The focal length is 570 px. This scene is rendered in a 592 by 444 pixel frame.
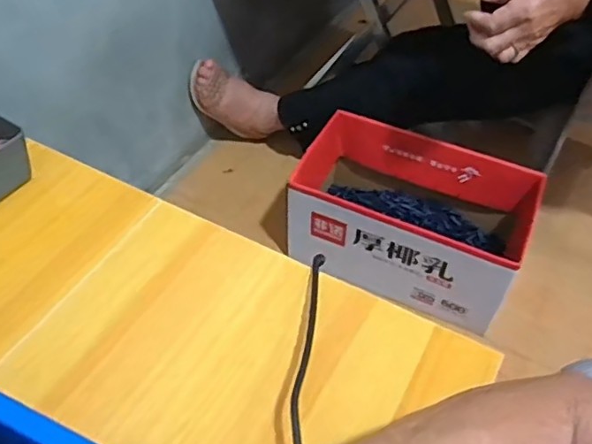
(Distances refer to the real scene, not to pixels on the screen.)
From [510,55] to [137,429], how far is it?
0.609m

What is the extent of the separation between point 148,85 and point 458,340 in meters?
0.821

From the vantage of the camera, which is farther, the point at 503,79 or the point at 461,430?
the point at 503,79

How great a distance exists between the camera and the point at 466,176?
994 mm

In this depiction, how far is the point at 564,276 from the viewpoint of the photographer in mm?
1037

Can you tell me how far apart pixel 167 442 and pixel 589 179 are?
43.91 inches

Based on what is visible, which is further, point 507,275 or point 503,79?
point 503,79

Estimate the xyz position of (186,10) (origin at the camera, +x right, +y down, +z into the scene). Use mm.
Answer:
(-201, -391, 1029)

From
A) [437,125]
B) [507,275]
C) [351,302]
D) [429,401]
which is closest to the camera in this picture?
[429,401]

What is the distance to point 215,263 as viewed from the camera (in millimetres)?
453

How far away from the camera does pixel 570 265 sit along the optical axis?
3.462 ft

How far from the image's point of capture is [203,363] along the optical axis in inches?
15.96

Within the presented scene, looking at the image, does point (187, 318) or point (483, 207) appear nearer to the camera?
point (187, 318)

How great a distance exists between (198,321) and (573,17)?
58.7 centimetres

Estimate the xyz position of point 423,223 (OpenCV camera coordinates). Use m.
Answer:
(0.234, 0.001, 1.048)

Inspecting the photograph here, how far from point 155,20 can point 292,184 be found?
1.247ft

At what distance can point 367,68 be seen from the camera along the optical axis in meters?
1.044

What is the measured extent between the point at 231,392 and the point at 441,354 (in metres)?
0.144

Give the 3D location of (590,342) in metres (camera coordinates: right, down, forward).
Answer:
(0.490, 0.199, 0.962)

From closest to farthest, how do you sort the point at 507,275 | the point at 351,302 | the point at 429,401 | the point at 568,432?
the point at 568,432
the point at 429,401
the point at 351,302
the point at 507,275

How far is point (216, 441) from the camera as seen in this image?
36.4 centimetres

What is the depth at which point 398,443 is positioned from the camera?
26.2 cm

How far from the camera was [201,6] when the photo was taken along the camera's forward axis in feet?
3.454
